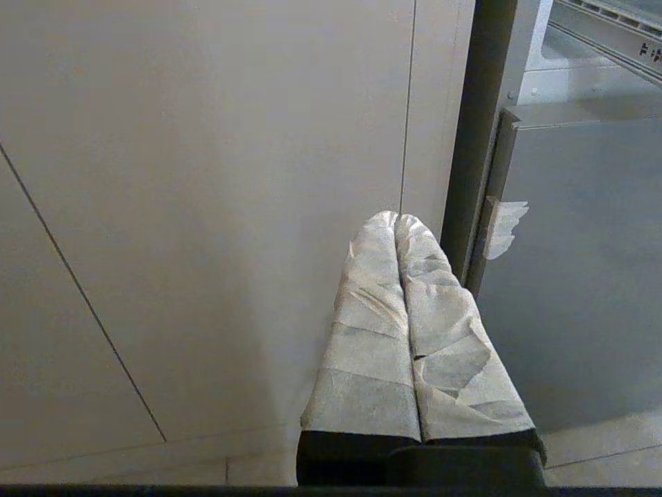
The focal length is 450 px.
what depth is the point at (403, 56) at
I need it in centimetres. 48.7 centimetres.
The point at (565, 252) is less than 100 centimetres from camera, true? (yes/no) yes
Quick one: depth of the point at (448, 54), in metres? That's 0.493 metres.
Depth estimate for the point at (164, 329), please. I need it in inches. It's about 27.0 inches away.
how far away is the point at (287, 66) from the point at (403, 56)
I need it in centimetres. Just about 12.7 centimetres.
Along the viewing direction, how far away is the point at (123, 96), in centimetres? The camera is 47.1 centimetres from the point at (123, 96).
